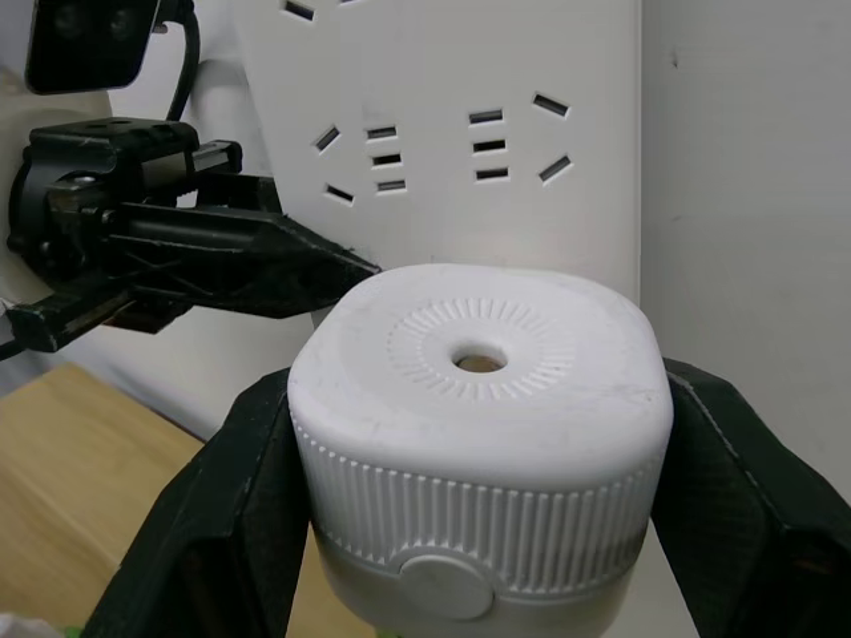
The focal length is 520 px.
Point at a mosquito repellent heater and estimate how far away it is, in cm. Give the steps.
Position in the image: (479, 412)
Edges: (299, 451), (665, 451)
Apparent size = 665 - 299 = 366 px
True size ≈ 4.9 cm
Distance from the camera = focal length * true size / apparent size = 520 * 4.9 / 366 = 7.0 cm
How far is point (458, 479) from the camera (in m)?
0.063
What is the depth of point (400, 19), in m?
0.100
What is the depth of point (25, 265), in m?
0.141
